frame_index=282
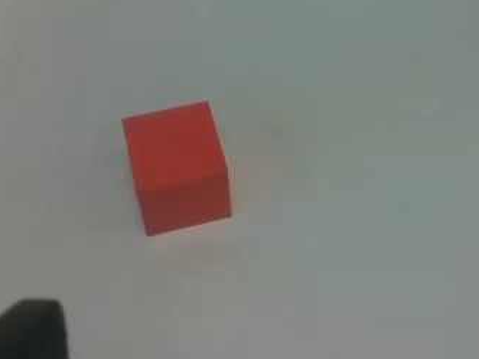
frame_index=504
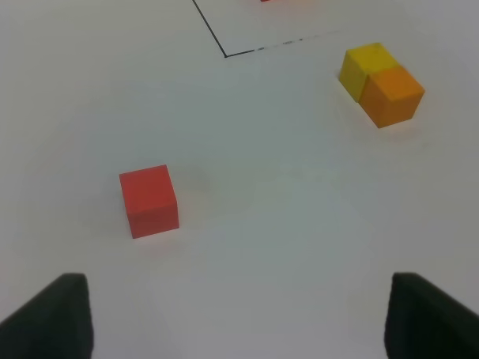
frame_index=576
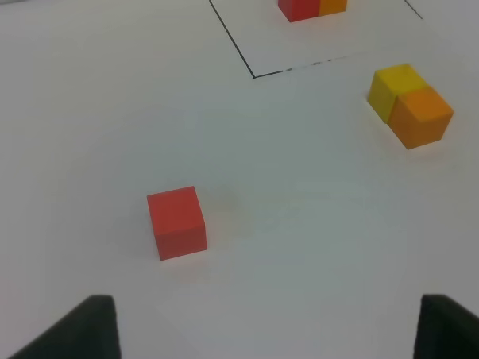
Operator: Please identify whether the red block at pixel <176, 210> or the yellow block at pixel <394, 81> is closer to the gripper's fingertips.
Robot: the red block
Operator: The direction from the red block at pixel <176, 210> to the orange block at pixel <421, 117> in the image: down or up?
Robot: up
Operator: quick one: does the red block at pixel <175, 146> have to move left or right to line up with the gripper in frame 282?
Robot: right
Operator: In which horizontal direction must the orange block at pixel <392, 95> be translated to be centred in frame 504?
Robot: left
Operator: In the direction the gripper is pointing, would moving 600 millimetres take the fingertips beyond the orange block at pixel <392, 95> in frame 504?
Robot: yes
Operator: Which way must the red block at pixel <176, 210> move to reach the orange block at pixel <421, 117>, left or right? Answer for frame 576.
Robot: right
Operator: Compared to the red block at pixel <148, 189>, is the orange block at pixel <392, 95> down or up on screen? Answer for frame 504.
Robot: up
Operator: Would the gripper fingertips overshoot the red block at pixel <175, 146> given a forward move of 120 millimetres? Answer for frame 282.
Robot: no
